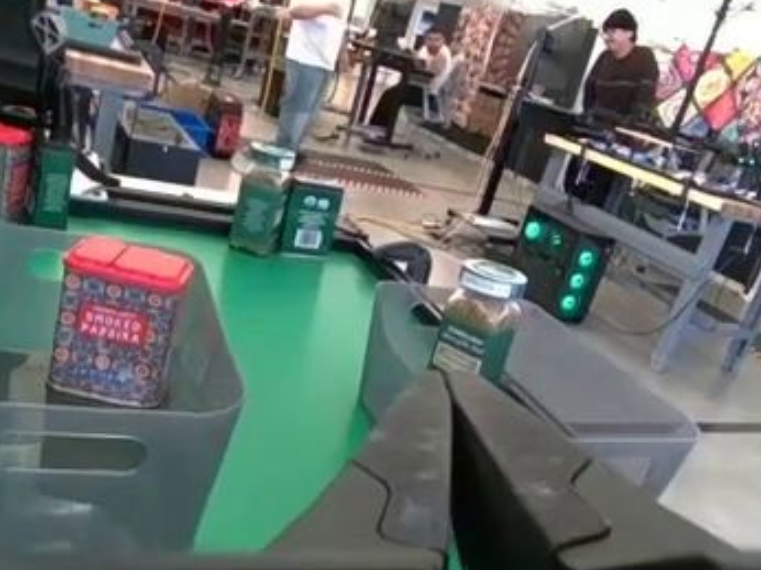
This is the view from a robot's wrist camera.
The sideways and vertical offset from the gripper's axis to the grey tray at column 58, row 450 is 13.4 cm left and 10.4 cm down.
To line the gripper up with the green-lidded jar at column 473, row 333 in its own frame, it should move 6.2 cm right and 14.3 cm down.
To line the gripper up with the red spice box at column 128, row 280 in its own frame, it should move 12.9 cm left and 6.3 cm down.
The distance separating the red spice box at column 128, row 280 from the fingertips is 27.5 cm.
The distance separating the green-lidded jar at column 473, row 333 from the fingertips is 38.5 cm.
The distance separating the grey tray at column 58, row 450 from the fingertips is 22.5 cm.
